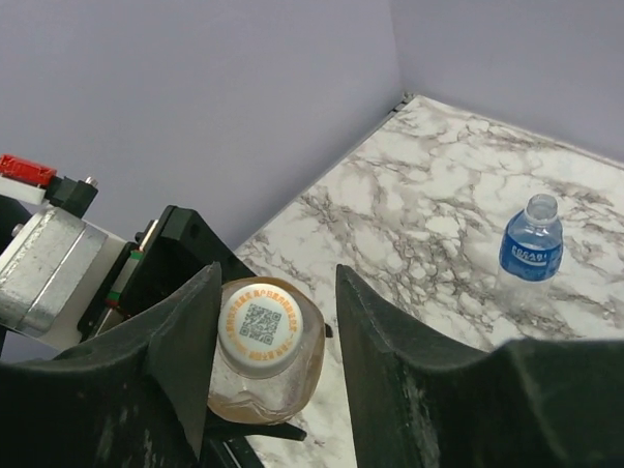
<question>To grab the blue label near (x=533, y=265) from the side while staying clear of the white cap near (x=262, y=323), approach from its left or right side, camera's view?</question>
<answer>right</answer>
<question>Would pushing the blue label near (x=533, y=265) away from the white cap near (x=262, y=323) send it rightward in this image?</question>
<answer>yes</answer>
